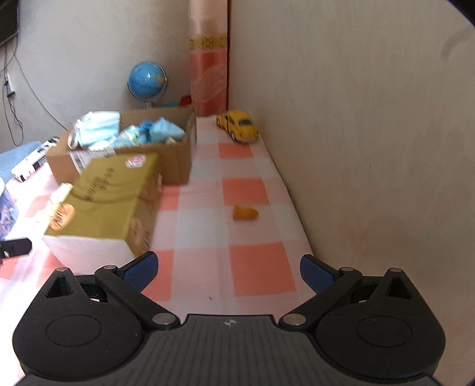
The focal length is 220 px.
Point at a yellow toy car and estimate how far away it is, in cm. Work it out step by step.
Location: (239, 129)
Edges: (229, 136), (249, 115)
Size in the image = √((249 − 229)² + (136 − 115)²) = 29 px
Physical size ≈ 5.4 cm
Depth = focal length × physical size / size in the image = 220 × 5.4 / 29 = 41.0 cm
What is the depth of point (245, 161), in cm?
34.1
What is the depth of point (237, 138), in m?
0.38
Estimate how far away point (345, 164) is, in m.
0.16
